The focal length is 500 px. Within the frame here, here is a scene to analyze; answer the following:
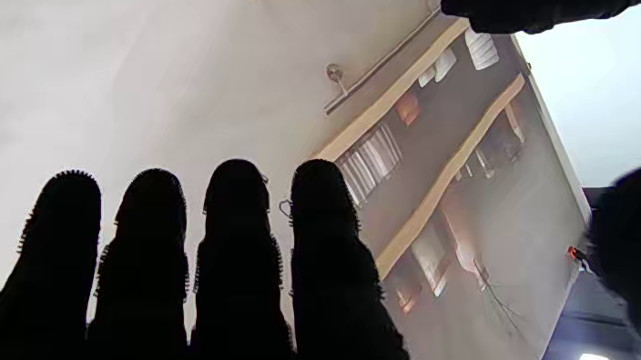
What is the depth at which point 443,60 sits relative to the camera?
1027mm

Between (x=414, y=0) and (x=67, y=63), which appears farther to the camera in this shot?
(x=414, y=0)

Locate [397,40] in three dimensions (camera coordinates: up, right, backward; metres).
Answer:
(0.260, 0.139, -0.931)

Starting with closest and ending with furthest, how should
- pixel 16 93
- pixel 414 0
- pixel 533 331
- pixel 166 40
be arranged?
1. pixel 16 93
2. pixel 166 40
3. pixel 414 0
4. pixel 533 331

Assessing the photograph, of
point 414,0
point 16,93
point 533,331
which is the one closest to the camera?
point 16,93

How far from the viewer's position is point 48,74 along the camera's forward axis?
53.6 cm

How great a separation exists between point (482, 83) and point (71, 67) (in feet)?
2.832

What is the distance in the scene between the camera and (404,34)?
95.0 centimetres

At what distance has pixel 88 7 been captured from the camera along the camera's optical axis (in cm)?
56.8

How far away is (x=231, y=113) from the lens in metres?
0.690

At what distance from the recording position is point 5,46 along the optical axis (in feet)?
1.653

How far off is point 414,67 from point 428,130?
0.121m

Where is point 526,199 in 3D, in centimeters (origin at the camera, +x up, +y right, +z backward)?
(-3.7, 45.2, -121.0)

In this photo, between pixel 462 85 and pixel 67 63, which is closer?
pixel 67 63

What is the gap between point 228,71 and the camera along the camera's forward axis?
69.1 centimetres

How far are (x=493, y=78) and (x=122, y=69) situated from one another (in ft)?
2.783

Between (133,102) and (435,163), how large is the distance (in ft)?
1.929

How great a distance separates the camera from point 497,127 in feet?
3.780

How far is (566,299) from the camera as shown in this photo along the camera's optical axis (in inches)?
51.19

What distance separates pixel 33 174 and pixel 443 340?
74.2 centimetres

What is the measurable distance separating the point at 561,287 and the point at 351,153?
73.8 centimetres

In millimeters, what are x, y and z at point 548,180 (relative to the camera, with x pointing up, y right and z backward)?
(6, 533, -1291)

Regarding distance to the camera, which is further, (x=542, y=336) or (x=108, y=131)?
(x=542, y=336)
